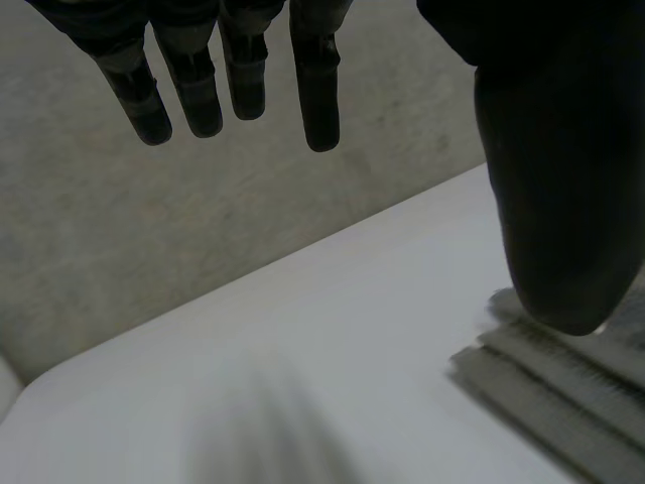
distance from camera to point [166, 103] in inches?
22.1
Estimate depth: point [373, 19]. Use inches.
25.6
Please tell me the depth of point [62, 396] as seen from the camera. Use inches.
18.4
